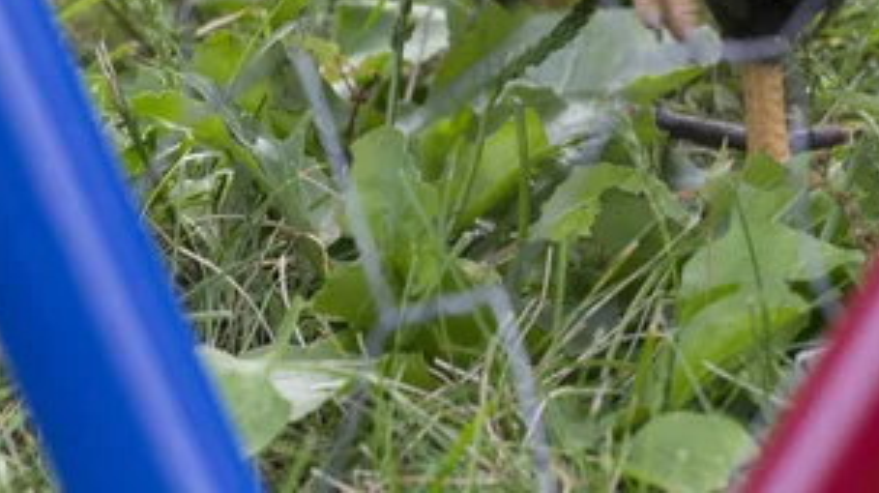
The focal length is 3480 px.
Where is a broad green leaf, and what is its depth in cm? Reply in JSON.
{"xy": [758, 259], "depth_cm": 95.6}
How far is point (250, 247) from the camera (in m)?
1.024
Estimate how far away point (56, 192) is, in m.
0.790
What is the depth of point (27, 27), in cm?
80.7
